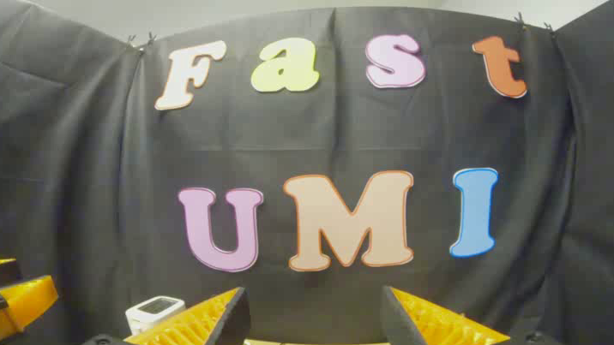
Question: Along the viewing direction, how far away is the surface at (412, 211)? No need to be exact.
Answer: 75 centimeters

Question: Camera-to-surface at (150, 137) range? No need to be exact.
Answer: 85 centimeters

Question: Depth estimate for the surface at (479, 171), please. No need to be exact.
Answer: 73 centimeters

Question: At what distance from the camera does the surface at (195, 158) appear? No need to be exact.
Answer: 84 centimeters

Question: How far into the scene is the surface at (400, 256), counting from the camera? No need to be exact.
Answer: 74 centimeters

